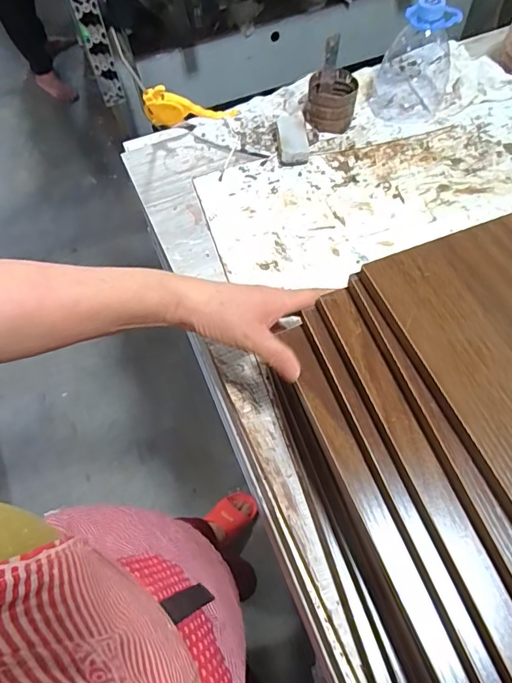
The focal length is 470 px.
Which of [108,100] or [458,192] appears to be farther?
[108,100]

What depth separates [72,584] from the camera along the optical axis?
0.209m

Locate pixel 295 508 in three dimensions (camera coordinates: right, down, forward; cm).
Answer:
(3.5, 14.8, 41.2)

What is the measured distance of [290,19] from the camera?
4.963 ft

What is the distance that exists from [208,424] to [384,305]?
44.28 inches

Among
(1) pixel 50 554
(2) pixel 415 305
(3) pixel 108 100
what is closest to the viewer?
(1) pixel 50 554

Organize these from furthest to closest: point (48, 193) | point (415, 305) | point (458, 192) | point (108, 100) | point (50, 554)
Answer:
point (48, 193) → point (108, 100) → point (458, 192) → point (415, 305) → point (50, 554)

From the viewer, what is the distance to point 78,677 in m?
0.175

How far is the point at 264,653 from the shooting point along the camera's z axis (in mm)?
1172

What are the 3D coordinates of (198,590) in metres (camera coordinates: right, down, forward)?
(-0.062, 0.267, 0.494)

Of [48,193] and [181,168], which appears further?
[48,193]

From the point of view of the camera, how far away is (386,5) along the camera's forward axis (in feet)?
4.875

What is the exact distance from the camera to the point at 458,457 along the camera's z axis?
0.305 m

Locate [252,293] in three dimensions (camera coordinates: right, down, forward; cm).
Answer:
(-0.3, -3.9, 38.5)

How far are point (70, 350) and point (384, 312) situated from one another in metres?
1.365

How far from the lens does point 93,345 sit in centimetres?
152.1

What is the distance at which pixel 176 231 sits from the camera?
1.919 ft

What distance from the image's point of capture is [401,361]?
1.126 feet

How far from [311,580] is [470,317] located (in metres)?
0.251

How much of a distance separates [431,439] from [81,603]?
23.3 cm

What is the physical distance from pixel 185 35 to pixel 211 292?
1.439 m

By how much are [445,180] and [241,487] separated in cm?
96.4

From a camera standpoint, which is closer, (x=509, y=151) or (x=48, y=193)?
(x=509, y=151)
